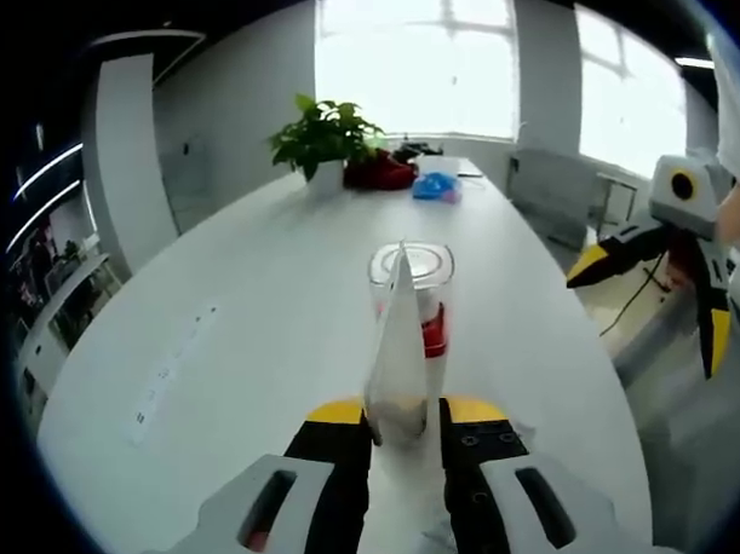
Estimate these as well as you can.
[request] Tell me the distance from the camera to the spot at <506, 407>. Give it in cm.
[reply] 19.7 cm
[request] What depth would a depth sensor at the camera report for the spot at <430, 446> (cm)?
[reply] 18.0 cm
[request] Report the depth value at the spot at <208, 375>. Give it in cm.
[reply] 26.5 cm
